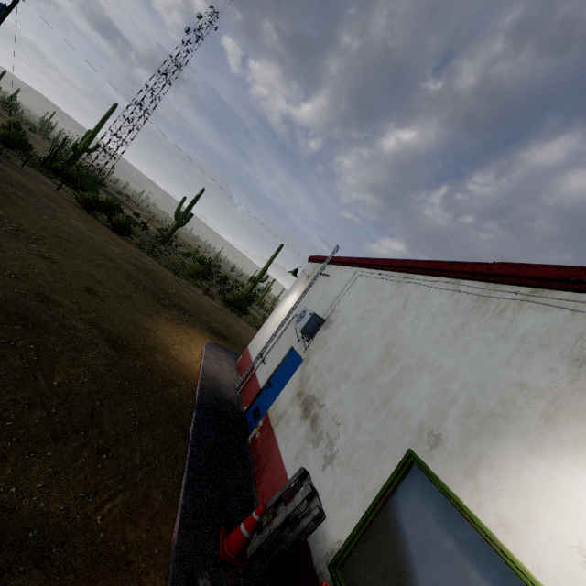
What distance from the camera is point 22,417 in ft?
11.9

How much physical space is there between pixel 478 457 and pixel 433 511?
0.68 meters

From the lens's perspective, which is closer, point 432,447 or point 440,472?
point 440,472

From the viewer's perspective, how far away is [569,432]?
2.30 meters

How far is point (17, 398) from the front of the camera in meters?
3.82

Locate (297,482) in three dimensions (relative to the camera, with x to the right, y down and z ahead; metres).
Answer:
(0.06, 2.84, 4.38)

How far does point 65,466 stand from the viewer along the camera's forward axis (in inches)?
134

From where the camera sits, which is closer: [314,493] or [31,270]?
[314,493]

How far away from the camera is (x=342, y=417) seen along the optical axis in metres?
4.51

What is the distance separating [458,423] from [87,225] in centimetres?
2025

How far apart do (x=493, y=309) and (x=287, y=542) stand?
3.81m

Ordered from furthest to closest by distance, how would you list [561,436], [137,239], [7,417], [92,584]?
[137,239], [7,417], [92,584], [561,436]

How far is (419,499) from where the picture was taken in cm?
296

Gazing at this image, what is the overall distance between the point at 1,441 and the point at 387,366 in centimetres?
481

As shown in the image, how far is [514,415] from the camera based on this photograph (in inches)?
105

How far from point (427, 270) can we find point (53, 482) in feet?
18.6

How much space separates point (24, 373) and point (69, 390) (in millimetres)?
622

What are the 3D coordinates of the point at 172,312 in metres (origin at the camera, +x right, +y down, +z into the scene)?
(-4.87, 0.80, 11.84)

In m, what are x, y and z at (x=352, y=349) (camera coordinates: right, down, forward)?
(1.09, 1.04, 5.43)

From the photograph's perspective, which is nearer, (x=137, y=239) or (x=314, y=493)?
(x=314, y=493)

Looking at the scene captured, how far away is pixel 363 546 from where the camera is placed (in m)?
3.13

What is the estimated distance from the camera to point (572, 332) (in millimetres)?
2691

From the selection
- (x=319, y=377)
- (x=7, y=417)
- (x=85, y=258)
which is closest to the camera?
(x=7, y=417)
